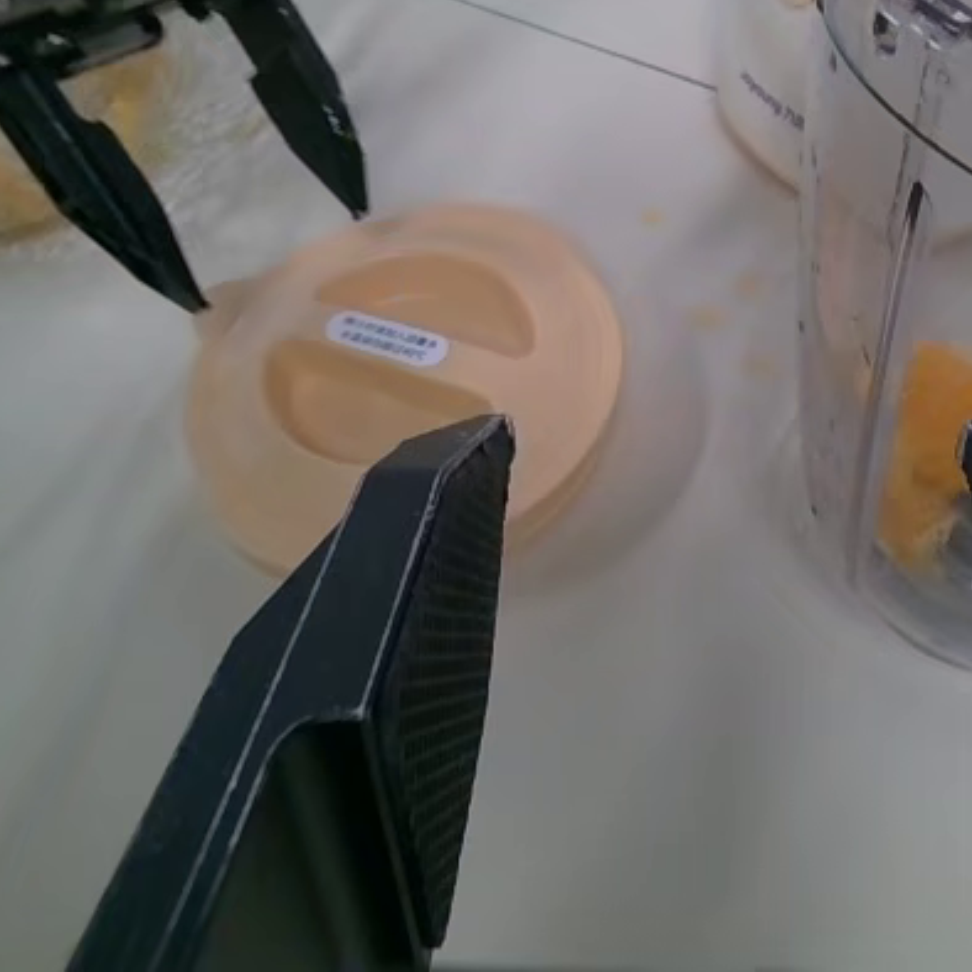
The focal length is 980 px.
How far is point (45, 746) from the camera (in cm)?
24.2
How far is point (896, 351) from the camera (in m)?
0.172
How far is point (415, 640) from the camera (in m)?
0.066
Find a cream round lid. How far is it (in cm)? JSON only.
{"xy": [425, 319], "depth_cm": 30.7}
